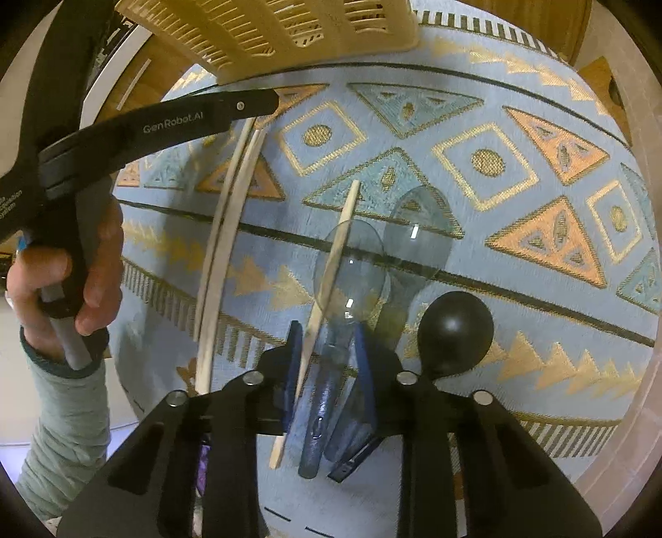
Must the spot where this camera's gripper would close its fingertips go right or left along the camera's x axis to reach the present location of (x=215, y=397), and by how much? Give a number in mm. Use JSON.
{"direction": "left", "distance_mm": 37}

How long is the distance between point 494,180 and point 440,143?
3.5 centimetres

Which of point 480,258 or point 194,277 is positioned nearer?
point 480,258

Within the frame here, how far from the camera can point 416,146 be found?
0.398 ft

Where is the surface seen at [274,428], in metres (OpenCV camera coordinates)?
(-0.016, 0.046, 0.063)

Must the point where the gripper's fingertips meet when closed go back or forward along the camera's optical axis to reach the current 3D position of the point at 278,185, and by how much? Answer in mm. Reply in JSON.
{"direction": "forward", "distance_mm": 19}

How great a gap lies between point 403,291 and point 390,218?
0.037m

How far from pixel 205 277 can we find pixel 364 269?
0.112 meters

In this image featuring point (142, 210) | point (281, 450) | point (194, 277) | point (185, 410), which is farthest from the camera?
point (142, 210)

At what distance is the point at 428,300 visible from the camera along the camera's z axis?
0.117m

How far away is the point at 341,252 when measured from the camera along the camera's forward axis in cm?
13.2

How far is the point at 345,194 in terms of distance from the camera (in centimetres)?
13.4

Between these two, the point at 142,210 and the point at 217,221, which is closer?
the point at 217,221

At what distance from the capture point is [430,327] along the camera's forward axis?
0.111 m

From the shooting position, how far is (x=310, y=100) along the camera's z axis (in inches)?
5.71

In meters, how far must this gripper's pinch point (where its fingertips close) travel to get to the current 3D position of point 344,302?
0.021

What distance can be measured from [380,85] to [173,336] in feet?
0.798

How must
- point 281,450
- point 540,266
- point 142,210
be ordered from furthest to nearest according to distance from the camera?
1. point 142,210
2. point 281,450
3. point 540,266

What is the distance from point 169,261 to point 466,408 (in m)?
0.221

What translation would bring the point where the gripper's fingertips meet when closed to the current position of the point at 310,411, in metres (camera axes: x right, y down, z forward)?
(-0.013, 0.047, 0.006)

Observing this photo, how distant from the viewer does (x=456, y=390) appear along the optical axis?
109mm

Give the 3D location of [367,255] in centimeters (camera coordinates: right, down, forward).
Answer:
(1.9, -0.7, 12.8)

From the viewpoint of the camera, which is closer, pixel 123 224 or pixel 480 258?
pixel 480 258

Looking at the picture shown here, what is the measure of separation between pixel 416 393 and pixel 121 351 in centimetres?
33.0

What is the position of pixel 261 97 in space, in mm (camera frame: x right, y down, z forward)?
(-42, -106, 127)

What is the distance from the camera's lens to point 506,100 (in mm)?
101

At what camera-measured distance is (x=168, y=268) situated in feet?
0.603
